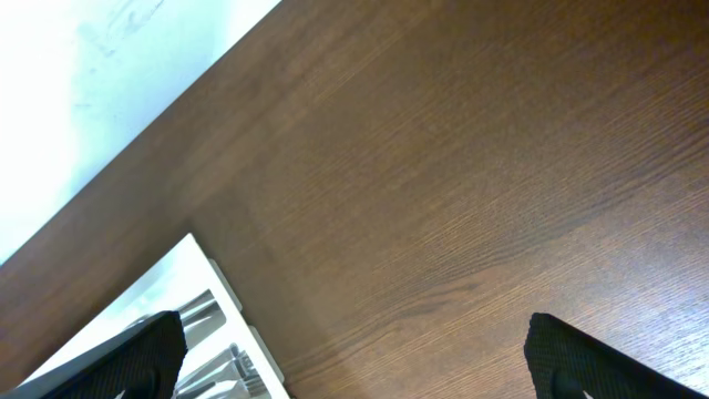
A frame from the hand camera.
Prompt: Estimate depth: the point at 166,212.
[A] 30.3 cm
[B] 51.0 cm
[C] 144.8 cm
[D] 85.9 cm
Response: B

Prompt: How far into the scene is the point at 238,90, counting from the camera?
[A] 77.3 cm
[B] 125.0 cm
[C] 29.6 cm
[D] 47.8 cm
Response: D

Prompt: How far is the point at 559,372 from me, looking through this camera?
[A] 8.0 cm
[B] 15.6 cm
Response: A

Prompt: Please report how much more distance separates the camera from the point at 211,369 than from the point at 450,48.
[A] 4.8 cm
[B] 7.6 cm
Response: B

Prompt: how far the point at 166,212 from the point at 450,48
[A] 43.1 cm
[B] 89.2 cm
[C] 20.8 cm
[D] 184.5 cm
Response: A

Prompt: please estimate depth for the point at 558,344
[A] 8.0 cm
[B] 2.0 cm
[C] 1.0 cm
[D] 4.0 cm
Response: A

